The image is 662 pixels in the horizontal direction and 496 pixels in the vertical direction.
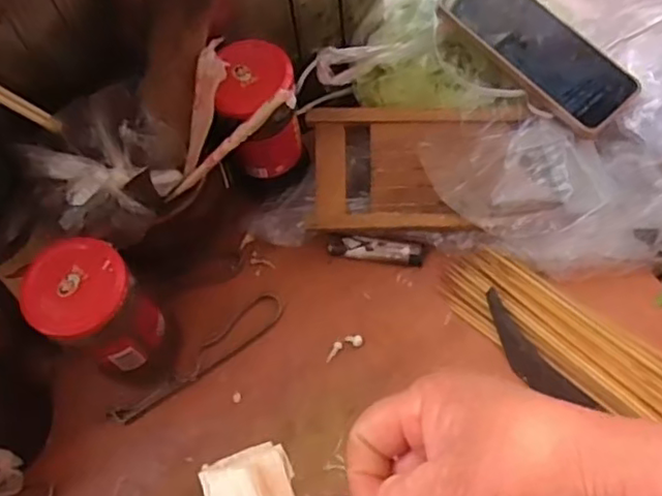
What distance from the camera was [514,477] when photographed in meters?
0.251

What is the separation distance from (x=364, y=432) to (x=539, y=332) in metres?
0.245

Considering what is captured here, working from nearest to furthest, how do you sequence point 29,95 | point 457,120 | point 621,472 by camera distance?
1. point 621,472
2. point 29,95
3. point 457,120

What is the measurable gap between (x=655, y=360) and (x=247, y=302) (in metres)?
0.313

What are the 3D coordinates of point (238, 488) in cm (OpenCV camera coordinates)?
(-3.7, 9.6, 26.6)

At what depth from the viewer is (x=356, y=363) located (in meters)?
0.506

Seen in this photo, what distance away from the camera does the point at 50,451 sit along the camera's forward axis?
19.71 inches

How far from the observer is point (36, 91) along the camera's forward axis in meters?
0.472

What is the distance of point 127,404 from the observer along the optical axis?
50.8cm

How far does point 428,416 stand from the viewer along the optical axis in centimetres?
28.2

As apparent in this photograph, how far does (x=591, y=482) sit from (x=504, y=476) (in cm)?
3.4

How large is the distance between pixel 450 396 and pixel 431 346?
0.760 feet

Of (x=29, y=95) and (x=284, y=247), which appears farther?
(x=284, y=247)

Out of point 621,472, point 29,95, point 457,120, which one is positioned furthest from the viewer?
point 457,120

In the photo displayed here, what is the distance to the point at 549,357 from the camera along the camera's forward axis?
1.612ft

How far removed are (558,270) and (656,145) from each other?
0.120m

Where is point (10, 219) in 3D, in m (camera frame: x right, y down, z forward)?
(-0.210, -0.019, 0.445)

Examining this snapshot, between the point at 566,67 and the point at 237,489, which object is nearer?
the point at 237,489

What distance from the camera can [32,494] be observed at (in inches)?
19.05

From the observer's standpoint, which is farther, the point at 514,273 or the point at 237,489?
the point at 514,273

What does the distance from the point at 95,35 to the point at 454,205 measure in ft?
0.965

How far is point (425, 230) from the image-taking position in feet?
1.747

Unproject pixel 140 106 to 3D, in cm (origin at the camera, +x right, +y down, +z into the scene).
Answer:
(-12.7, -9.4, 44.8)
